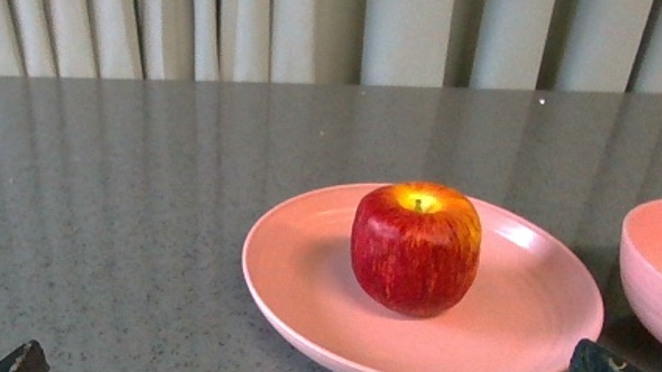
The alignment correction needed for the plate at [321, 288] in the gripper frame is 3.8 cm to the right and 15.1 cm down.
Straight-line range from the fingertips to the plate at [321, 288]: 27.0 cm.
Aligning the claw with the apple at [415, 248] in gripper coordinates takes 7.7 cm to the right and 9.8 cm down.
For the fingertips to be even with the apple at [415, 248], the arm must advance 18.4 cm.
